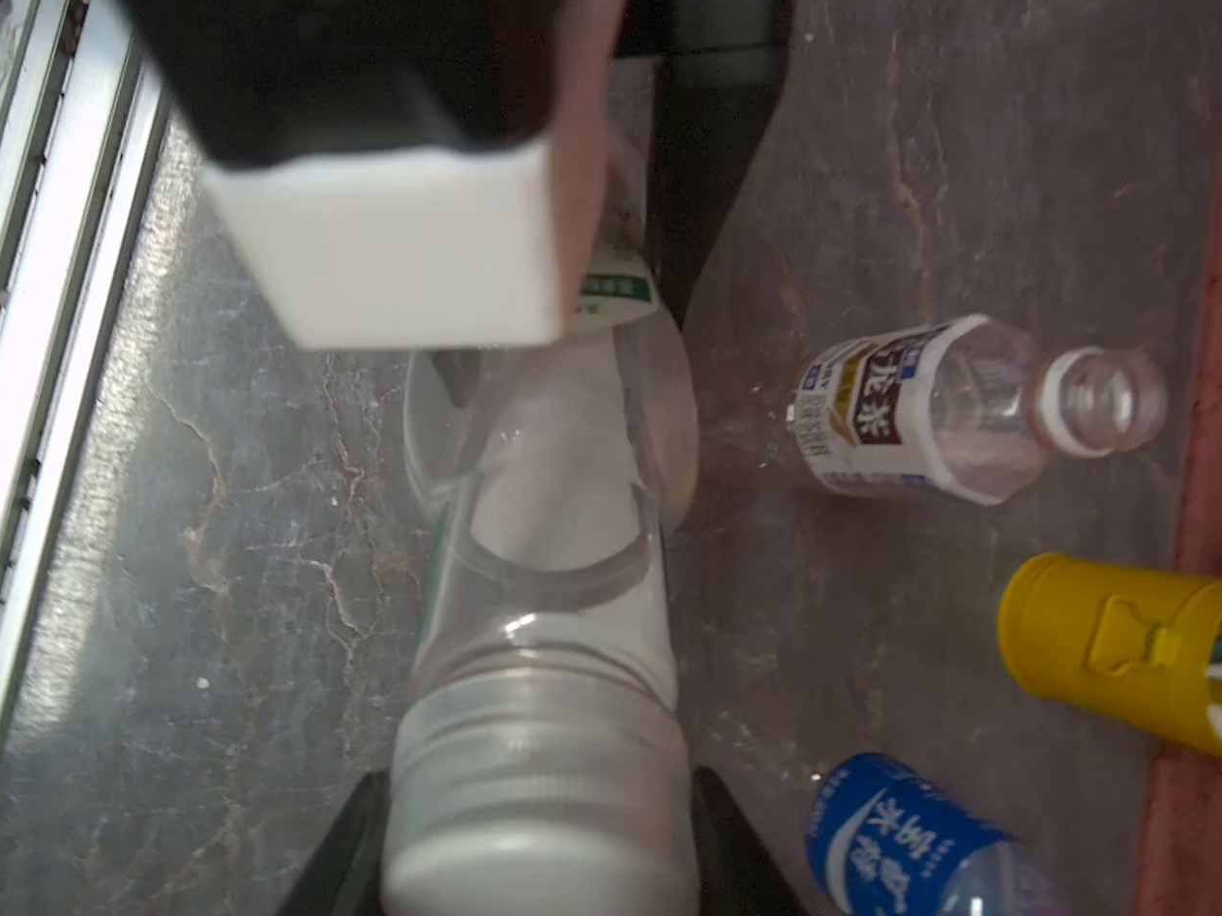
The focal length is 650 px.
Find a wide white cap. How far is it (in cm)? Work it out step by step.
Location: (543, 877)
Opposite edges: (390, 813), (691, 832)
Apparent size = sqrt((691 - 390)^2 + (832 - 813)^2) = 302 px
Actual size: about 3.6 cm
Distance = focal length * actual size / apparent size = 650 * 3.6 / 302 = 7.7 cm
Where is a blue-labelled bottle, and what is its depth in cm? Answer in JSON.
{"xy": [937, 881], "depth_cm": 23.5}
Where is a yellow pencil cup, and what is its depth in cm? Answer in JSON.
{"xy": [1104, 632], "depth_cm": 37.4}
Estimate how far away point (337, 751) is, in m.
0.334
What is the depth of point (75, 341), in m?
0.310
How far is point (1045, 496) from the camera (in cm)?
45.3
